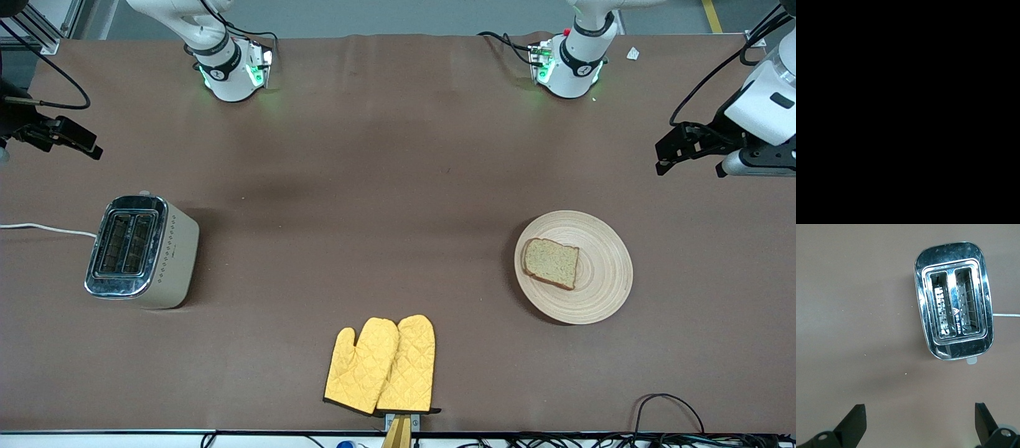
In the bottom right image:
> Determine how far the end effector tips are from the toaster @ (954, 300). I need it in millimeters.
273
